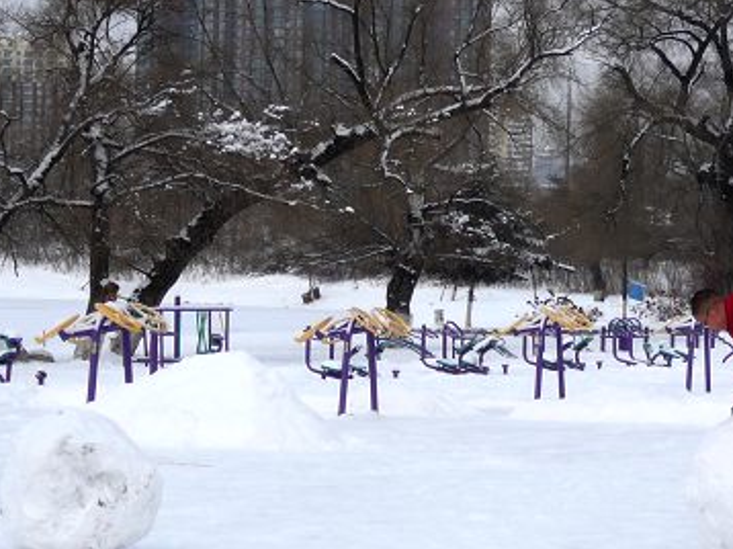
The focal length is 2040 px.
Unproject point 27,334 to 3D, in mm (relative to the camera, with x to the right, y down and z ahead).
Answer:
(-7584, 1361, 46208)

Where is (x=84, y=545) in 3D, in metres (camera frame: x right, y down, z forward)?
(-1.52, 1.47, 11.10)

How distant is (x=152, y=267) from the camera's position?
41.4 m

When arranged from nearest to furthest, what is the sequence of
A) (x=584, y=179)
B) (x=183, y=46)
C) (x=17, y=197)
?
(x=17, y=197) → (x=183, y=46) → (x=584, y=179)

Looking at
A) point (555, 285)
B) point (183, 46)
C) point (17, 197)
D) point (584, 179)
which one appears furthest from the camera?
point (555, 285)

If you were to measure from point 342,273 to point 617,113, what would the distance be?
19418 mm

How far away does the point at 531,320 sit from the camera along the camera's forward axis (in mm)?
30603

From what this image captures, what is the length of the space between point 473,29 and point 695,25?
5.45 meters

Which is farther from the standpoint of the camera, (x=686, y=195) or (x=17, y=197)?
(x=686, y=195)

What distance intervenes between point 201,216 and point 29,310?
24.1m

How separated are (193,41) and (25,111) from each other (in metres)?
3.89

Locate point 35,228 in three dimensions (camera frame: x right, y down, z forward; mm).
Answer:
(-7384, -1023, 46175)

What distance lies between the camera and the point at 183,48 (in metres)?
44.5

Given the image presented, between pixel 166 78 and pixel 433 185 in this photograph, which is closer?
pixel 166 78

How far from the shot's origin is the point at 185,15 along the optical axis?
1680 inches

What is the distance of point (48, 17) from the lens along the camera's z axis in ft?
128

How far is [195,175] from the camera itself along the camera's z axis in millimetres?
38272

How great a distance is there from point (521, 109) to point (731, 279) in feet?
21.1

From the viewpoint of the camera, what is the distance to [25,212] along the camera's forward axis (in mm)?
40120

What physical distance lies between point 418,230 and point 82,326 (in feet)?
70.9

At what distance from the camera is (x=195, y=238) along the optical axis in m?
41.0

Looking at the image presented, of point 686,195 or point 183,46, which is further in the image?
point 686,195

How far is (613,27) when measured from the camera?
4728 centimetres
